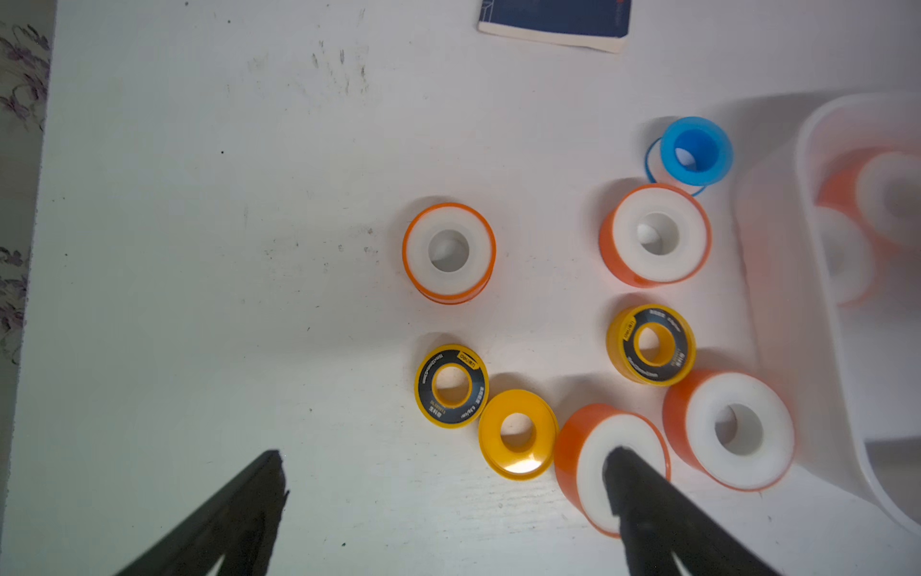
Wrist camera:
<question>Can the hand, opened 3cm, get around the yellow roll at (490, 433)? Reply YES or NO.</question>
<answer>NO</answer>
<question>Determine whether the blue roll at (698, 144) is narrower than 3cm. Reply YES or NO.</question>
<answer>NO</answer>
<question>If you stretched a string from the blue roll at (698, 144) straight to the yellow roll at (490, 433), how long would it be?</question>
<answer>26.7cm</answer>
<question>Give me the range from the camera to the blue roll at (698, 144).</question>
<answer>25.9cm</answer>
